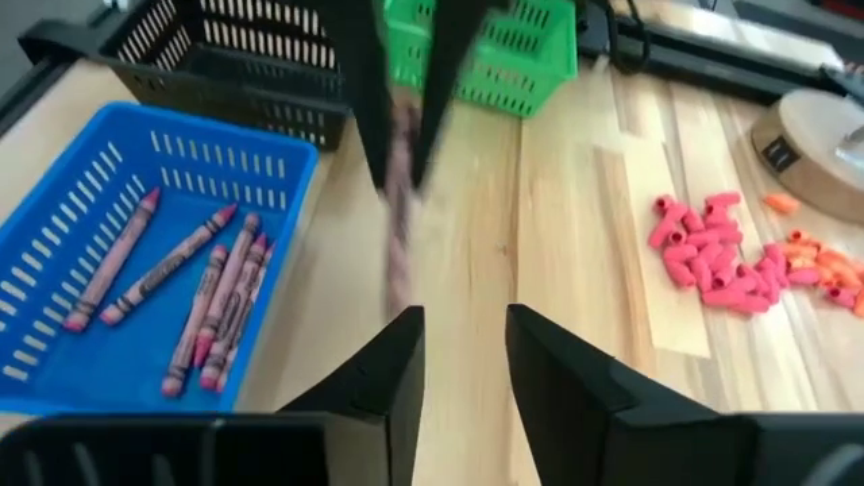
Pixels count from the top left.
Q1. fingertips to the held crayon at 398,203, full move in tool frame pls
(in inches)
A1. Left by 0.9 inches; up by 0.6 inches; forward by 2.2 inches

